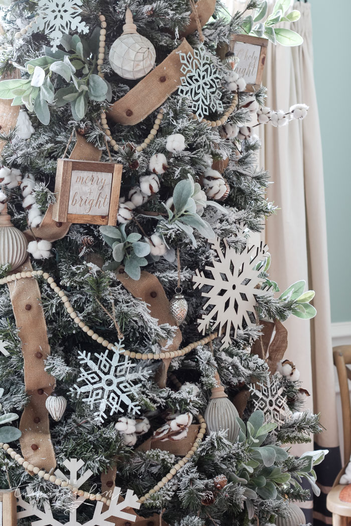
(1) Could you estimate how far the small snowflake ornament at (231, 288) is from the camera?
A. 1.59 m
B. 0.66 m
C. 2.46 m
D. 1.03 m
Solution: A
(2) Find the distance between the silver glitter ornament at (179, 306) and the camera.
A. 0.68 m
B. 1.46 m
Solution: B
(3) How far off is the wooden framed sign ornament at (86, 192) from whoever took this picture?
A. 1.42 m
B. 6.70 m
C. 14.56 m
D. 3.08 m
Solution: A
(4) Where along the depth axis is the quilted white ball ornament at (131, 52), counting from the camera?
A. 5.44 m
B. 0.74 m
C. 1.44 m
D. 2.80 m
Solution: C
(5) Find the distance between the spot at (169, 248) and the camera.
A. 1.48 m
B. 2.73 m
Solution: A
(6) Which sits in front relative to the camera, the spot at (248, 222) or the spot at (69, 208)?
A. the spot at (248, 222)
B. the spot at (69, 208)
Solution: B
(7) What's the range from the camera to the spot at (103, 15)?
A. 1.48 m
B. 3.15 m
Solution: A
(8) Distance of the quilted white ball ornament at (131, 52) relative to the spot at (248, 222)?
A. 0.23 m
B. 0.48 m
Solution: B
